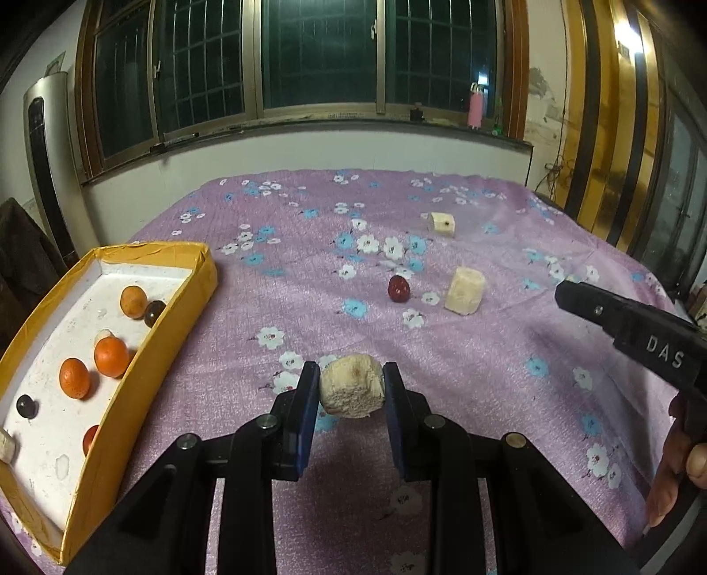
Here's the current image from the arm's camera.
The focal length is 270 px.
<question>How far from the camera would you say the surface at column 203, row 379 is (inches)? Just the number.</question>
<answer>6.6</answer>
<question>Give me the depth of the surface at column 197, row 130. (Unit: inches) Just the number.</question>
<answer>42.9</answer>
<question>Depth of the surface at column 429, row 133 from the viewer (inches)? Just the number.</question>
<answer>39.7</answer>
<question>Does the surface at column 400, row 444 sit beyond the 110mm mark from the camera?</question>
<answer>No</answer>
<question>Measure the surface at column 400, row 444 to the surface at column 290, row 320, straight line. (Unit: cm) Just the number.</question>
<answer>16.0</answer>
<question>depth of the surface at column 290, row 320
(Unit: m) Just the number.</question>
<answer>0.215</answer>
